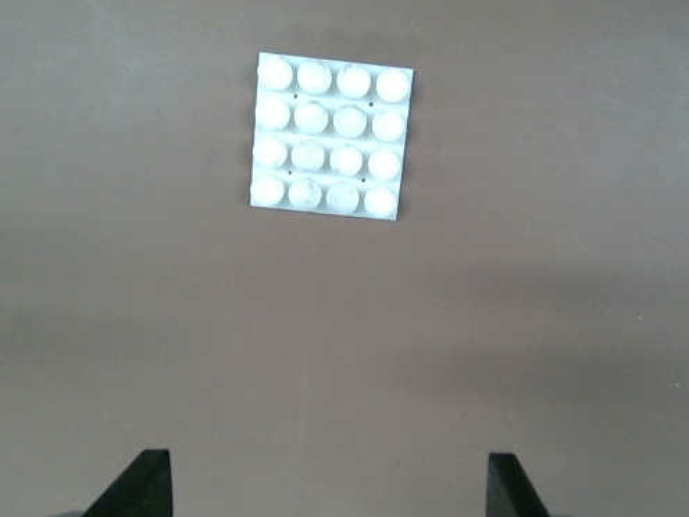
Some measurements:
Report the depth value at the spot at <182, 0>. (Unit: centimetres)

44.9 cm

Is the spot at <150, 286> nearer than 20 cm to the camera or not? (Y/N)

N

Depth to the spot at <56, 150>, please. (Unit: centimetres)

47.8 cm

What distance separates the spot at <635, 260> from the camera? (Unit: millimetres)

468 mm

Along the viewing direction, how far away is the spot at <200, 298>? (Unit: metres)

0.498 m

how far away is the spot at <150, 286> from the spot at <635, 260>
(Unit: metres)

0.439 m

